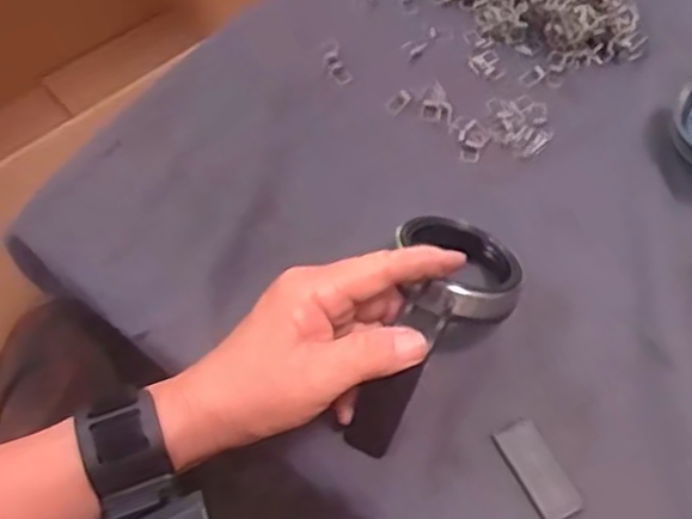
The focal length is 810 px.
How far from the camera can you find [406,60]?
0.535 meters

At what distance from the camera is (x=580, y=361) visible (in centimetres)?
42.8

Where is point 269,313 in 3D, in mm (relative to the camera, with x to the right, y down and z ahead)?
(-35, 25, 372)

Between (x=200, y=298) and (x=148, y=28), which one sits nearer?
(x=200, y=298)

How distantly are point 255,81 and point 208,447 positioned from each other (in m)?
0.247

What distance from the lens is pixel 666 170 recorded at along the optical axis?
0.485m

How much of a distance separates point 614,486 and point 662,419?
0.045 m

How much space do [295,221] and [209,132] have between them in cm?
8.2

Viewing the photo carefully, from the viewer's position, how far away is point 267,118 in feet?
1.659

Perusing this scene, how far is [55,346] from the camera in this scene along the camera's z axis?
0.485m

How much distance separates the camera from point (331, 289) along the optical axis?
376 millimetres

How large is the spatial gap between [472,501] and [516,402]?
0.055 metres

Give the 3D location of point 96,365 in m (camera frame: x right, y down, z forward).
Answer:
(-0.146, 0.062, 0.476)

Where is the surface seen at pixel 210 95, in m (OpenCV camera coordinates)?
(-0.085, -0.104, 0.512)

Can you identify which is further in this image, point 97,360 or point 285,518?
point 285,518

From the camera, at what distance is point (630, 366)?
427 millimetres

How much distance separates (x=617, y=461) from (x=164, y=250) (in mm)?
265

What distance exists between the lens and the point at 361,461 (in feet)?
1.334

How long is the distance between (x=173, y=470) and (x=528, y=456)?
17.2 cm

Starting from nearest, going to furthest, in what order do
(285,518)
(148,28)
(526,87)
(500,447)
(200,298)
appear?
(500,447)
(200,298)
(526,87)
(285,518)
(148,28)

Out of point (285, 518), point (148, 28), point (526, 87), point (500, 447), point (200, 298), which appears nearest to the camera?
point (500, 447)

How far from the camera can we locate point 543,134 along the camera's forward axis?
1.651 ft

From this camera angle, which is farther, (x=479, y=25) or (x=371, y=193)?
(x=479, y=25)
